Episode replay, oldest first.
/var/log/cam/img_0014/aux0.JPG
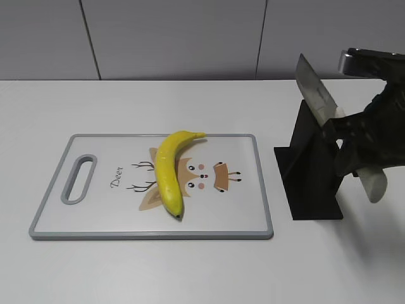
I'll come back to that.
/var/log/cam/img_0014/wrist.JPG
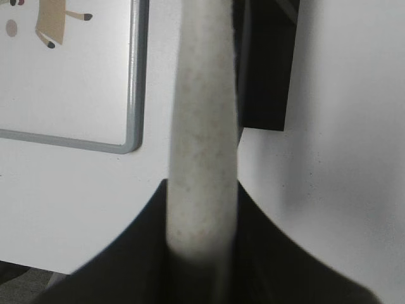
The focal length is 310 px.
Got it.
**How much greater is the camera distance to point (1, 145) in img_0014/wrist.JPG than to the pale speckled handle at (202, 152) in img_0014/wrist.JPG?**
about 8.0 inches

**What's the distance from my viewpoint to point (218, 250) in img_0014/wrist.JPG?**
about 3.1 inches

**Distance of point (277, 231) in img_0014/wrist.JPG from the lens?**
about 3.3 inches

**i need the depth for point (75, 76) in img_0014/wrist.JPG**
about 9.7 inches

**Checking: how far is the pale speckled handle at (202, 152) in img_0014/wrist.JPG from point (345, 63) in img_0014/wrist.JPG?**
about 7.0 inches

